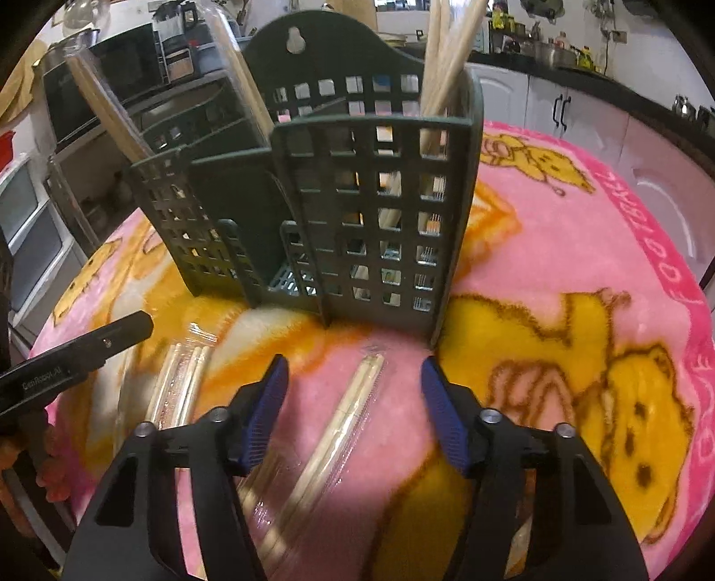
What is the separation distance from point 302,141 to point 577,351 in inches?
6.49

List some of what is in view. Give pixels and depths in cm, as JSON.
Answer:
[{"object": "dark green holder", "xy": [358, 215], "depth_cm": 9.8}]

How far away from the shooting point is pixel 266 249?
0.142 metres

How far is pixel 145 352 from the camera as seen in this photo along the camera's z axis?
146 mm

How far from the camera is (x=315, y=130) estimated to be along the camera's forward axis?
0.236ft

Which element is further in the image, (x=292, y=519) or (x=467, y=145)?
(x=292, y=519)

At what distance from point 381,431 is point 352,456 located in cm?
1.7

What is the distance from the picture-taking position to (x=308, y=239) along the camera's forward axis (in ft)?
0.354

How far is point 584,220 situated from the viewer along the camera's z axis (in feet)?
0.638

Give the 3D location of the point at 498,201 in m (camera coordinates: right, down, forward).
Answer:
(0.131, -0.084, 0.216)

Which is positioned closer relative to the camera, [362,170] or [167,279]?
[362,170]

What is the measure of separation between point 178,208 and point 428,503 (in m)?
0.183

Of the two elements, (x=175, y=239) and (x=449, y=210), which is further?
(x=175, y=239)

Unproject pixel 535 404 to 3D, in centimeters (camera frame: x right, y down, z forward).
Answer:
(8.7, 5.4, 10.4)

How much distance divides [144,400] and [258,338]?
0.090 meters

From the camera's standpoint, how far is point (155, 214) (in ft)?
0.413

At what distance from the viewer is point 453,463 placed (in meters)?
0.073

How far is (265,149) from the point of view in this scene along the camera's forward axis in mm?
82
